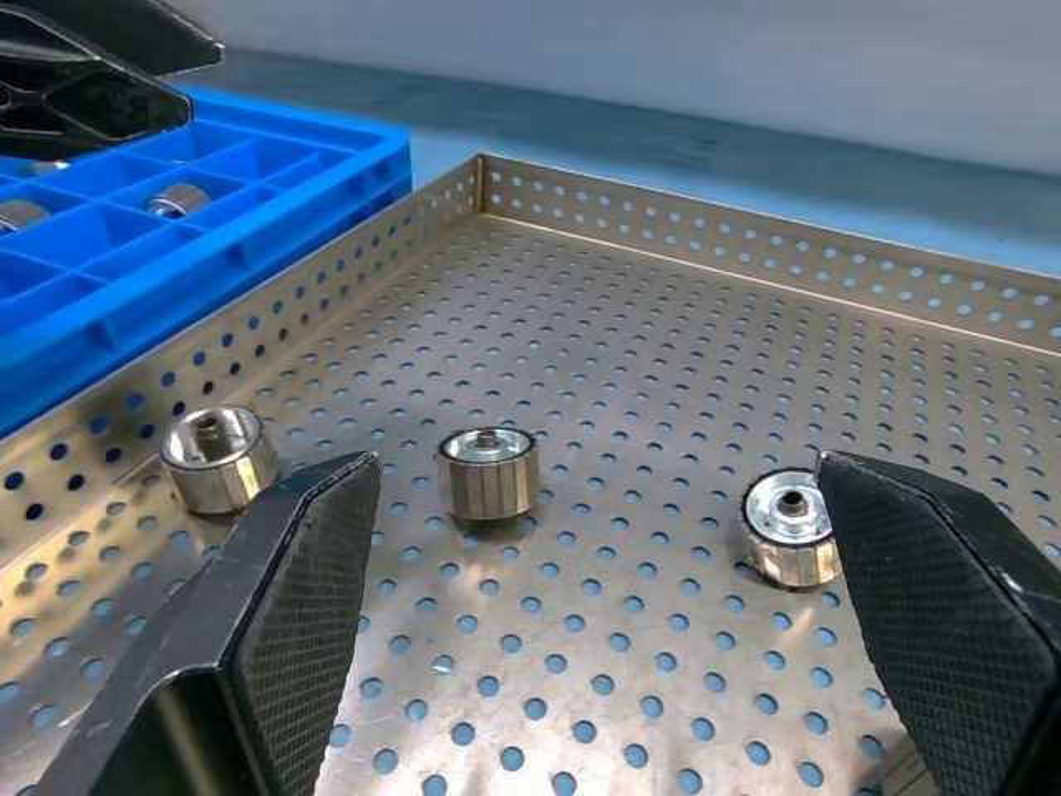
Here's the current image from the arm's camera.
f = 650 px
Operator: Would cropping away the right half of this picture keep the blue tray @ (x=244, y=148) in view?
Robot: yes
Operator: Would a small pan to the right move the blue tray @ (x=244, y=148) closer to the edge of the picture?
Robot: yes
